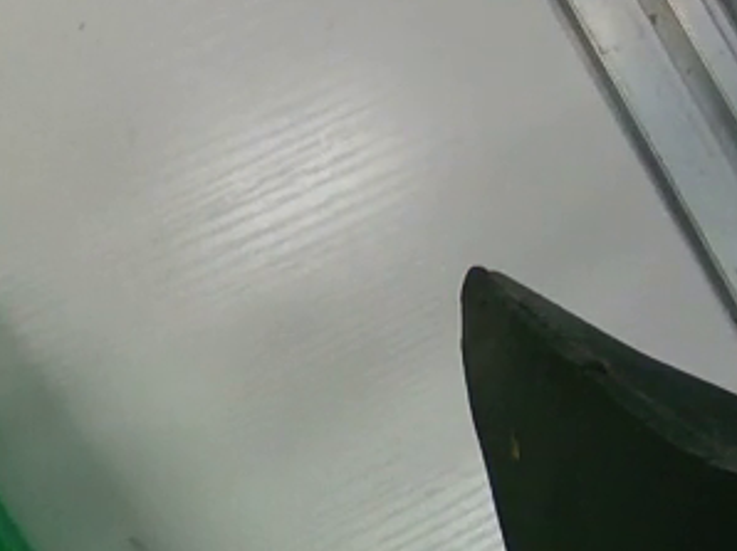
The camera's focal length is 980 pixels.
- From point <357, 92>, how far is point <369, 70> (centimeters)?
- It comes to 0.8 cm.
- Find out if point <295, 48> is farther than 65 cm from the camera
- Nope
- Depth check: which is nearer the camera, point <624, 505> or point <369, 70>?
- Looks like point <624, 505>.
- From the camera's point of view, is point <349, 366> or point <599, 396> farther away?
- Point <349, 366>.
